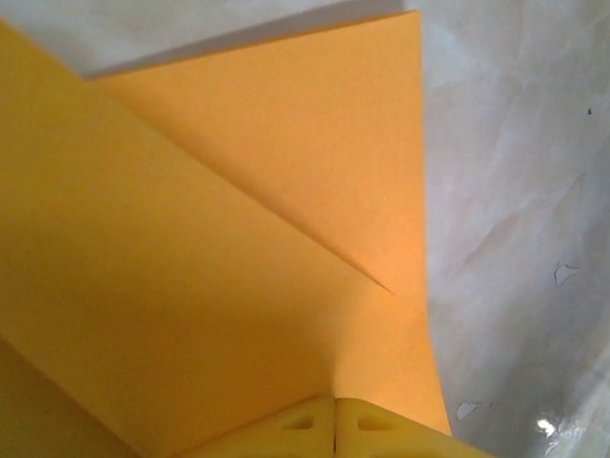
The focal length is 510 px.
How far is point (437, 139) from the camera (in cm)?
9.4
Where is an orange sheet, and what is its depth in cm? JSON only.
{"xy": [164, 298], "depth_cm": 6.4}
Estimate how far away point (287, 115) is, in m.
0.069
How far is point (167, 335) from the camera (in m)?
0.066
